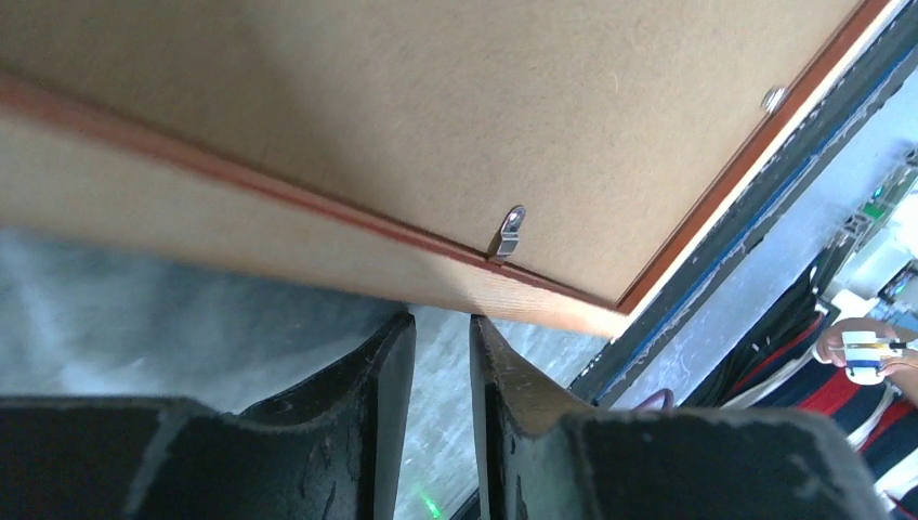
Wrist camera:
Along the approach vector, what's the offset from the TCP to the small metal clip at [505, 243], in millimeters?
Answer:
19
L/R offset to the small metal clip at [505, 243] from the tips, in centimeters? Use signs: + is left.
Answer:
-2.1
